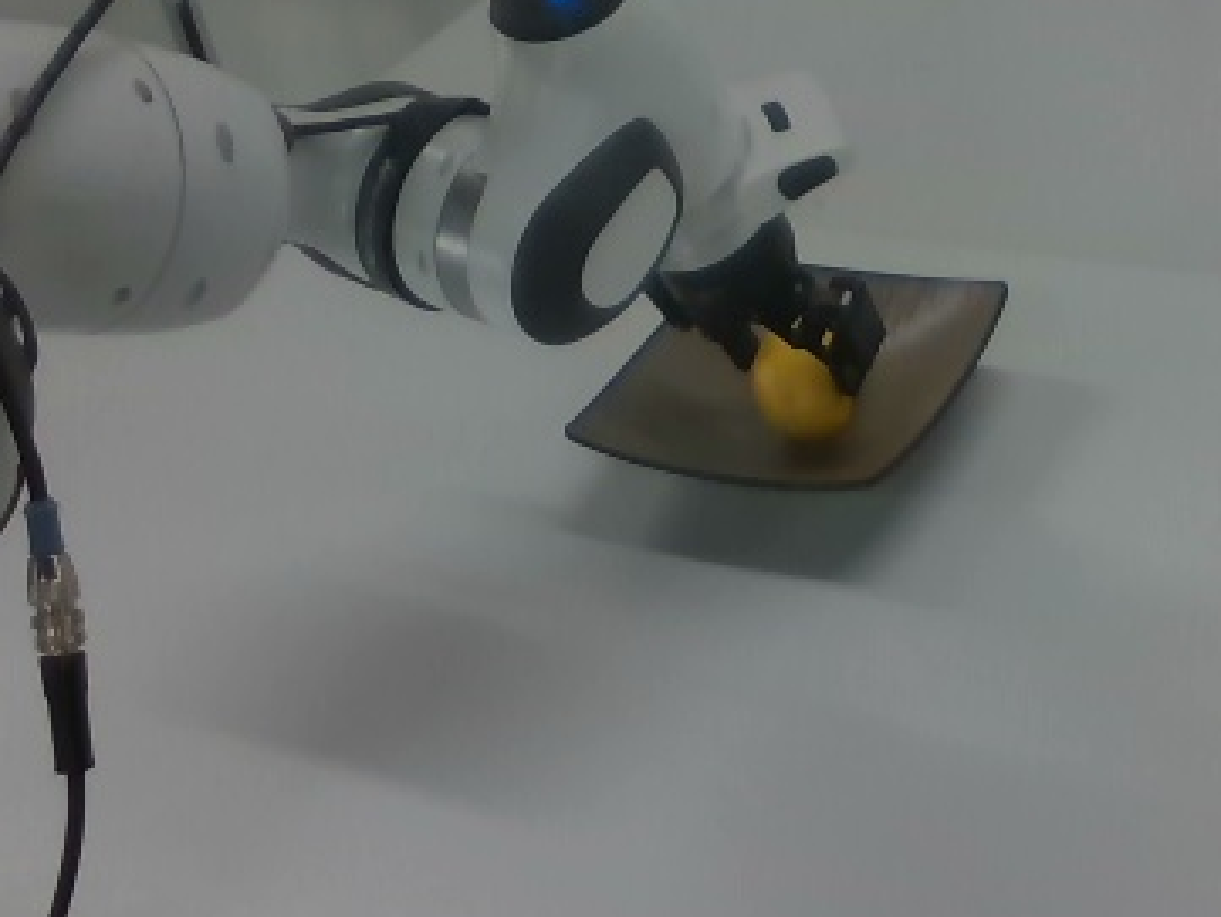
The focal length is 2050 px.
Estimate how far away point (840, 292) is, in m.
1.10
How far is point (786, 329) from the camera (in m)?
1.13
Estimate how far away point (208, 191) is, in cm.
72.4
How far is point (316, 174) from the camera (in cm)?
94.5
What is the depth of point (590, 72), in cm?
92.1
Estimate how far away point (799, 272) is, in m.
1.11
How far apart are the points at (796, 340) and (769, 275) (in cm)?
6.1
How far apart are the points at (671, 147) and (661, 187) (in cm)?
3.0
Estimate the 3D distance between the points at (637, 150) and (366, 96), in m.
0.15
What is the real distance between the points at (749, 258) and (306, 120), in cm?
24.7
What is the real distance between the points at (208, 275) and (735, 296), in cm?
39.2
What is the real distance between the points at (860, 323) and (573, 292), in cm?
23.8
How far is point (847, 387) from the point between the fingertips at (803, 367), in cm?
4.3
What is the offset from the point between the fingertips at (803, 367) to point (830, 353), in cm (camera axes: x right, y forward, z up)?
1.4, -6.7, 0.9
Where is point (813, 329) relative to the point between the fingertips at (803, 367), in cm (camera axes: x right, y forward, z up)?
0.4, -7.2, 2.2
